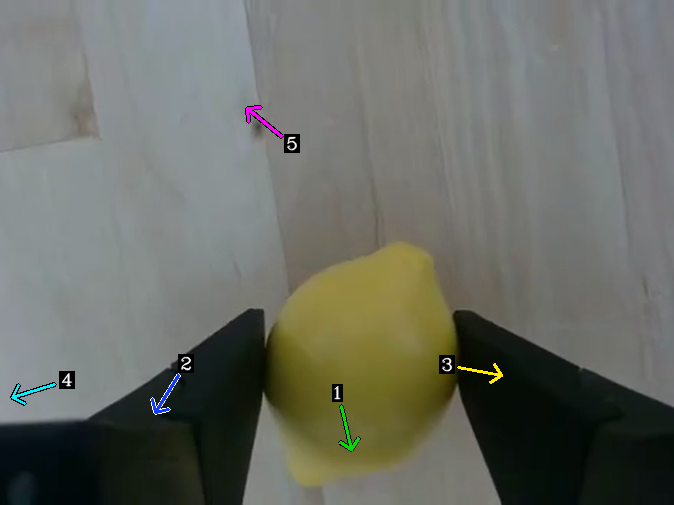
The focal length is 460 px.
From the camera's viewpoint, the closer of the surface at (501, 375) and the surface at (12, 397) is the surface at (501, 375).
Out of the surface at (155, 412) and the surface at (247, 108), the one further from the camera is the surface at (247, 108).
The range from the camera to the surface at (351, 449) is 3in.
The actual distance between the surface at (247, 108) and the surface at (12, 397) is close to 4in.
